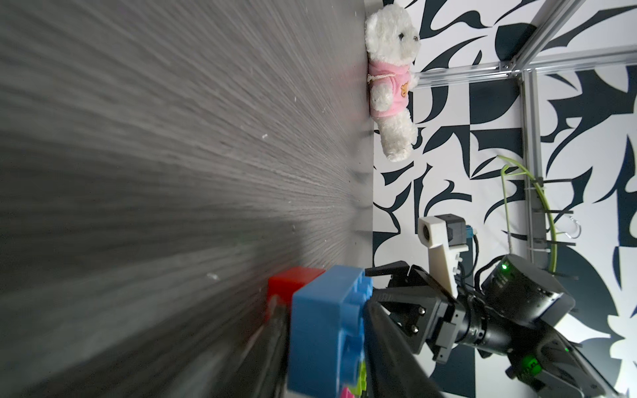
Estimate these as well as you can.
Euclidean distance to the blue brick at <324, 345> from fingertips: 2.4 centimetres
